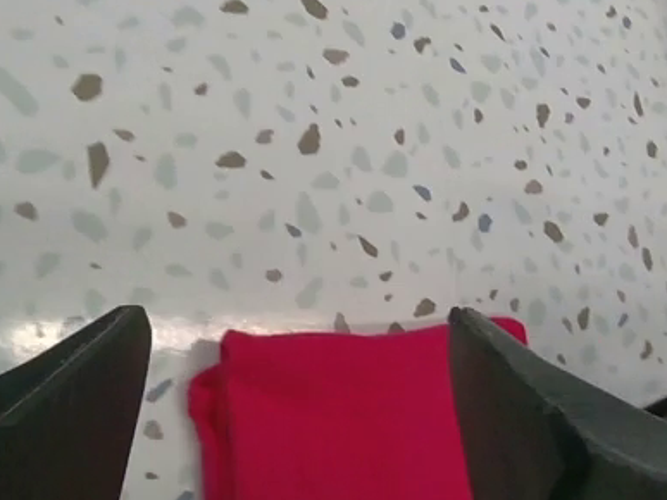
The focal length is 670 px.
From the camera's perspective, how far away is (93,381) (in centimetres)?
11.5

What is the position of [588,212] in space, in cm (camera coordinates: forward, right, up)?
(55.5, 21.1, 3.1)

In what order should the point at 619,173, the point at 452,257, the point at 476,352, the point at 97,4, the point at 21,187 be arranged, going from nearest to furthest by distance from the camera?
the point at 476,352 → the point at 21,187 → the point at 97,4 → the point at 452,257 → the point at 619,173

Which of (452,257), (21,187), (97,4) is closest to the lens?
(21,187)

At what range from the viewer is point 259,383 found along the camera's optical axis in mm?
351

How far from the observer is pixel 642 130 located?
621mm

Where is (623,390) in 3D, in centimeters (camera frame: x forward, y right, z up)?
(52.8, 22.5, -10.9)

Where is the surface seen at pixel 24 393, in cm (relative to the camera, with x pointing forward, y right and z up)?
(9.5, -4.3, -2.0)

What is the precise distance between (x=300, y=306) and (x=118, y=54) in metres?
0.182

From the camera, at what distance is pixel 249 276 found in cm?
39.3

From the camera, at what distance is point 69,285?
0.343 m

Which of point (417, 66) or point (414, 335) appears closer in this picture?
point (414, 335)

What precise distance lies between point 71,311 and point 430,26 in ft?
1.112

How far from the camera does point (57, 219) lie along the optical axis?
0.346 meters

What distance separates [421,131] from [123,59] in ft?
0.699

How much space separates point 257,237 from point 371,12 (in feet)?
0.661

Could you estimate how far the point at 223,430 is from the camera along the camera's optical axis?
34.3 cm

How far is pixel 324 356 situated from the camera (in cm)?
37.4

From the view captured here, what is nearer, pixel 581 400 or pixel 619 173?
pixel 581 400

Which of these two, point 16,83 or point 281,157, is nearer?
point 16,83

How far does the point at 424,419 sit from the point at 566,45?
373 mm

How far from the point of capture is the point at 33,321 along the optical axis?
331mm
